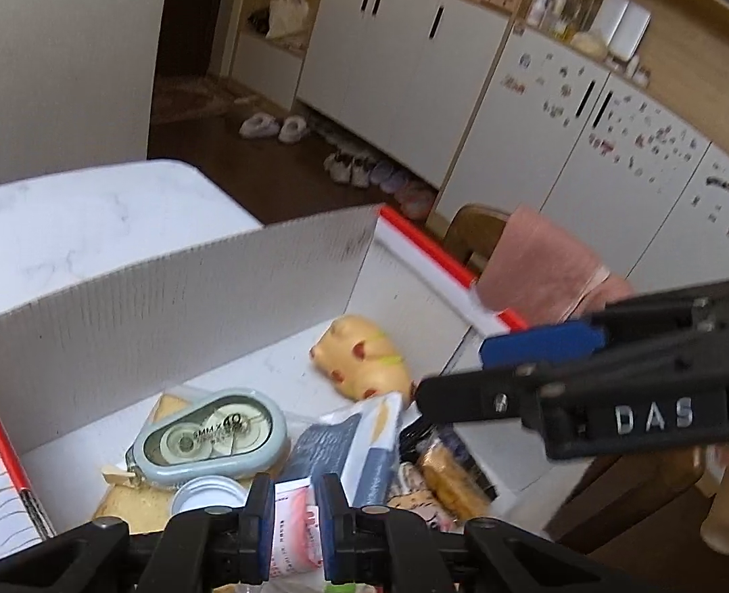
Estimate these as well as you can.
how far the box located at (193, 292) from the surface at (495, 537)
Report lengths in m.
0.23 metres

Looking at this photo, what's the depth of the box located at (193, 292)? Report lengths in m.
0.28 metres

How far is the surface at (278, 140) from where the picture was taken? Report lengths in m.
2.49 metres

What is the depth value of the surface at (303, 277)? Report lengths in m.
0.35 metres

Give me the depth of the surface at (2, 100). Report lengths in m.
0.87 metres

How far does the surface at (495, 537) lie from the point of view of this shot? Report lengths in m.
0.09 metres

